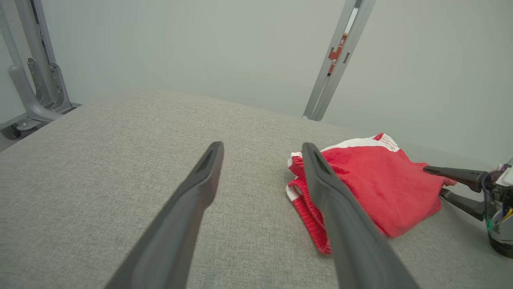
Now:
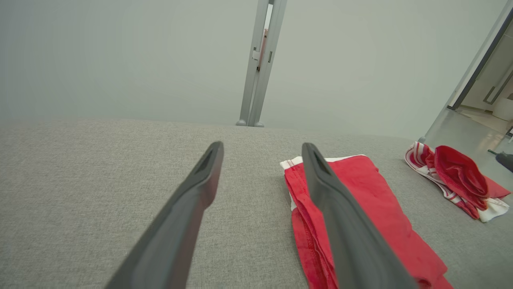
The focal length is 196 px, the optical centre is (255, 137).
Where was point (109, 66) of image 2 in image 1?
[201, 54]
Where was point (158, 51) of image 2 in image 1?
[243, 44]
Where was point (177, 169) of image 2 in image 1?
[269, 146]
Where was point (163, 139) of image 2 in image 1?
[253, 121]
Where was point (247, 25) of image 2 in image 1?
[329, 25]
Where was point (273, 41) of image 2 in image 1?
[353, 43]
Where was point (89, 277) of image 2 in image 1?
[219, 210]
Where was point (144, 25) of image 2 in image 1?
[236, 20]
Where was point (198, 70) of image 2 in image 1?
[274, 64]
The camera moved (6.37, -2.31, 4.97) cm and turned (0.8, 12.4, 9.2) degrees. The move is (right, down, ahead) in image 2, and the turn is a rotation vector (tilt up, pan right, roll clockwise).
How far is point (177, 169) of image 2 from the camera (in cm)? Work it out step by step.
In image 1: (269, 146)
Lens distortion: small
Corrected for the turn = (269, 146) rotated by (-0.8, -12.4, -9.2) degrees = (228, 150)
Parallax in x = 228 - 177 = 51 px
Pixels from centre = 228 - 255 = -27 px
Depth = (focal length * move right - pixels from centre * move ahead) / parallax = (196 * 6.37 - (-27) * 4.97) / 51 = (1248.52 - (-134.19)) / 51 = 1382.71 / 51 = 27.1 cm
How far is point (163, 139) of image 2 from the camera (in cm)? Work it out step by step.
In image 1: (253, 121)
Lens distortion: small
Corrected for the turn = (253, 121) rotated by (-0.8, -12.4, -9.2) degrees = (208, 127)
Parallax in x = 208 - 163 = 45 px
Pixels from centre = 208 - 255 = -47 px
Depth = (focal length * move right - pixels from centre * move ahead) / parallax = (196 * 6.37 - (-47) * 4.97) / 45 = (1248.52 - (-233.59)) / 45 = 1482.11 / 45 = 32.9 cm
